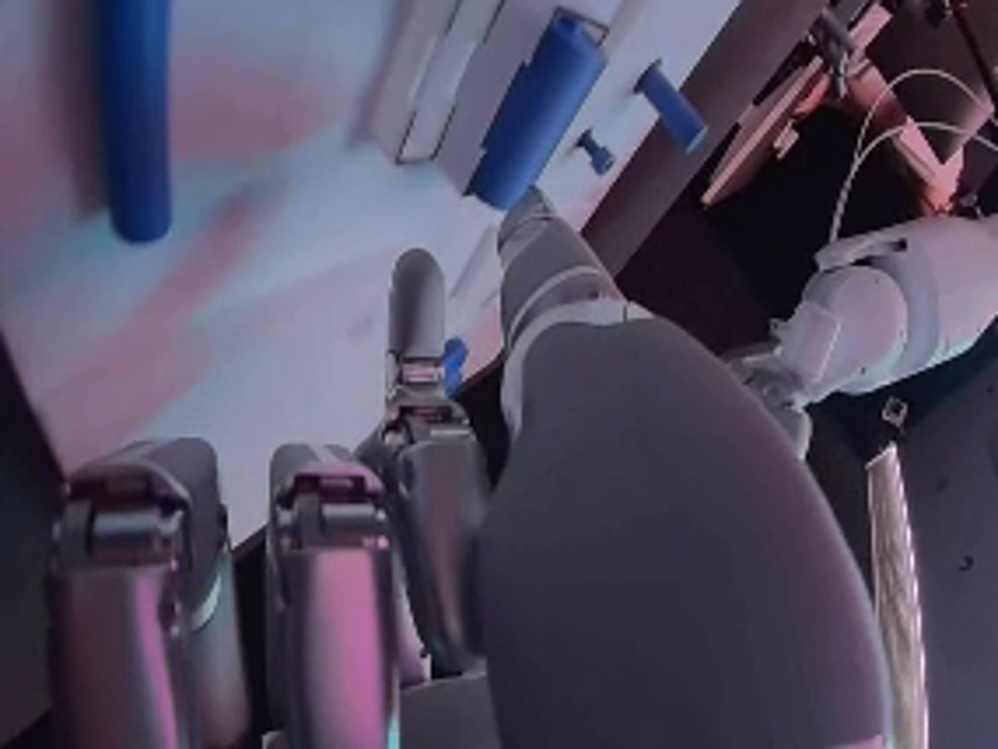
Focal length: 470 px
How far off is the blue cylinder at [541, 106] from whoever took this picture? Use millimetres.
144 millimetres from the camera.
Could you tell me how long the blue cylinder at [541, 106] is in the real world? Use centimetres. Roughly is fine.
Around 6 centimetres long.
